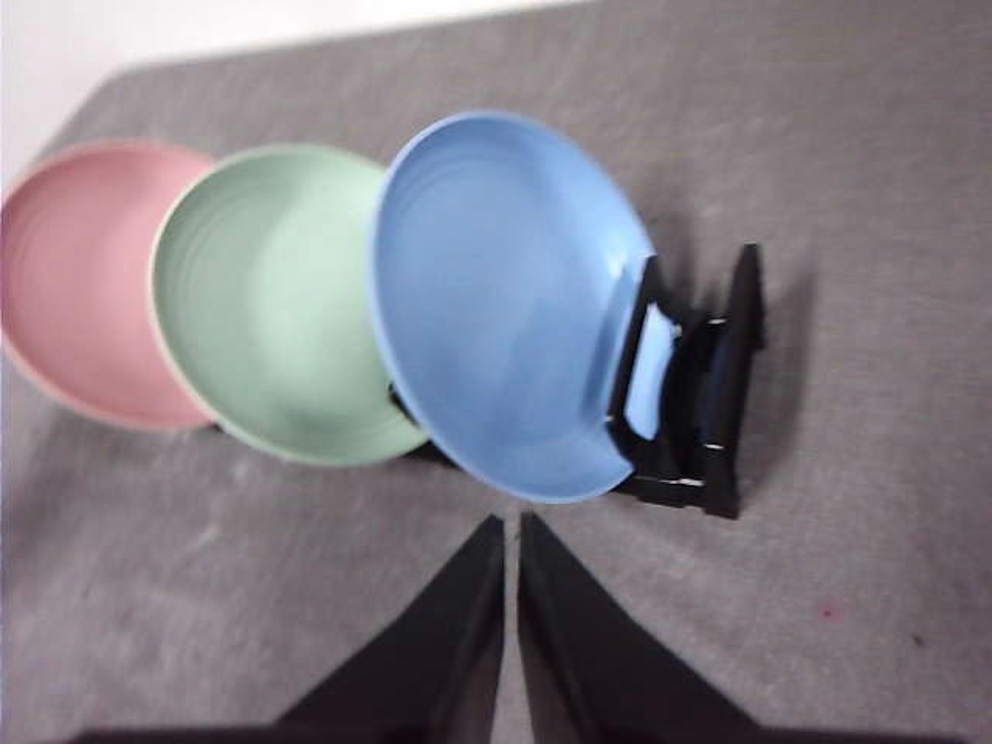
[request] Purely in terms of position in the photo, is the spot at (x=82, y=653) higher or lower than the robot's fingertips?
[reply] Lower
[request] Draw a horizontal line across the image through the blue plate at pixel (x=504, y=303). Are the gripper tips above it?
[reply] No
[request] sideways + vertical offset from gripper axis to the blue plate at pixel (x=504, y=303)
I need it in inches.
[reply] Left 0.1 inches, down 1.1 inches
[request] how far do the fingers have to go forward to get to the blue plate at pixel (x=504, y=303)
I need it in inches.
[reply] ~9.8 inches
